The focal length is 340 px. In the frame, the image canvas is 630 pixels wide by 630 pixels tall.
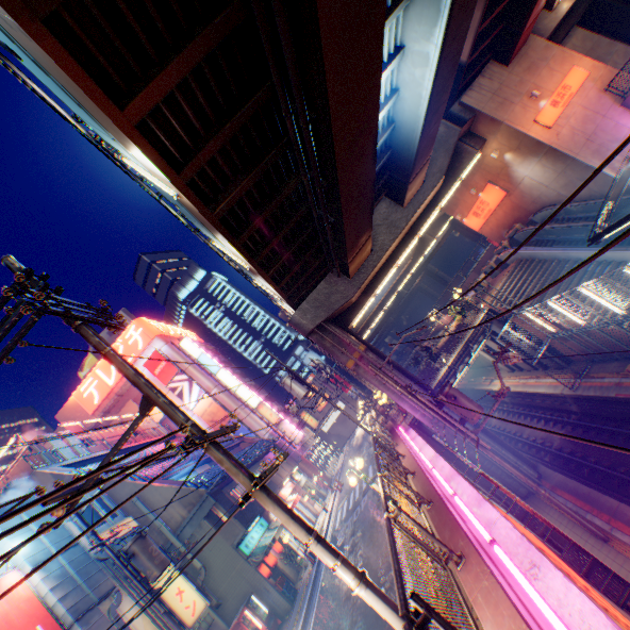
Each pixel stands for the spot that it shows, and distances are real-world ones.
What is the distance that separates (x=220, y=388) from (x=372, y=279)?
96.6 ft

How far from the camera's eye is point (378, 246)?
2001cm

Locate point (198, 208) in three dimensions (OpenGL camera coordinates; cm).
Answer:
(-281, 260, -822)

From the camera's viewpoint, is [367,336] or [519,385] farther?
[367,336]

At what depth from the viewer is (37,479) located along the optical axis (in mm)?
21632

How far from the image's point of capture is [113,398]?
139 ft

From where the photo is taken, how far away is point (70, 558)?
14.4 meters

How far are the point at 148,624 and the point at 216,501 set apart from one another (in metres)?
5.98

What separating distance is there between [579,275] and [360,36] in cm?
1861

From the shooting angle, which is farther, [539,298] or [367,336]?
[367,336]

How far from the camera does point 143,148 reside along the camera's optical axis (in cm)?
612

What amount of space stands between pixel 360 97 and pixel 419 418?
15.9 metres

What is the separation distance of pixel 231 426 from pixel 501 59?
86.6 ft

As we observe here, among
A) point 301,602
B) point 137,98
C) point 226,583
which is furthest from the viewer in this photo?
point 226,583

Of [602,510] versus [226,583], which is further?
[226,583]

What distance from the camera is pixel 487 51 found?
20548 mm

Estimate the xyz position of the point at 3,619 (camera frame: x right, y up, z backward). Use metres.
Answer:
(-10.08, -9.86, -11.51)

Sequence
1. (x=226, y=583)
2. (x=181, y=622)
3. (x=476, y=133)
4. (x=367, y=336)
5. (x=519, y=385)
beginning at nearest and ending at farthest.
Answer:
(x=181, y=622) → (x=226, y=583) → (x=476, y=133) → (x=519, y=385) → (x=367, y=336)

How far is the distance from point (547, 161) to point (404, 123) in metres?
12.1

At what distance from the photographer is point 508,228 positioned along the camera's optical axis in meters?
27.9

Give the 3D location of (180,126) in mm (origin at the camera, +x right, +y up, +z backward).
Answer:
(-2661, 3752, -6697)

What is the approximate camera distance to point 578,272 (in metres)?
18.7

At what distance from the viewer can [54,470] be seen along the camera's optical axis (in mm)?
21758
